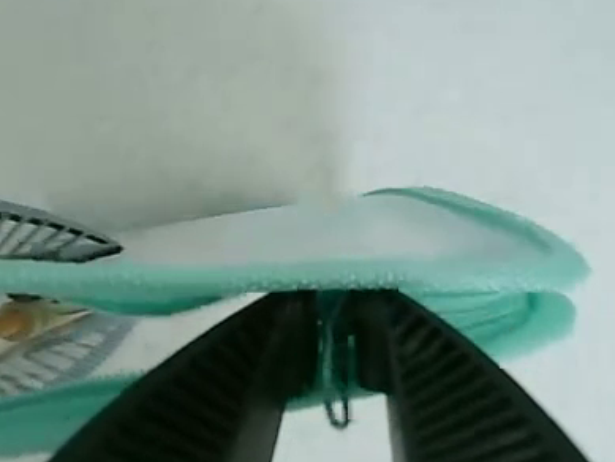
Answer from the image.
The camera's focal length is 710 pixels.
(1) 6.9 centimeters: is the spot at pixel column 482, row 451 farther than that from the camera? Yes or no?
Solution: yes
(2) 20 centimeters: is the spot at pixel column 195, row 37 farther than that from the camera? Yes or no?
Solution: yes
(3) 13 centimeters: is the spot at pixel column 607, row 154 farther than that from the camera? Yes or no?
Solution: yes
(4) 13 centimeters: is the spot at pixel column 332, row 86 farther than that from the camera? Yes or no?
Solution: yes
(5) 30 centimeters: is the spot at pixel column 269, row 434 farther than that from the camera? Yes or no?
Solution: no
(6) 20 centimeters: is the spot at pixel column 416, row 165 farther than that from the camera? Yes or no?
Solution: yes
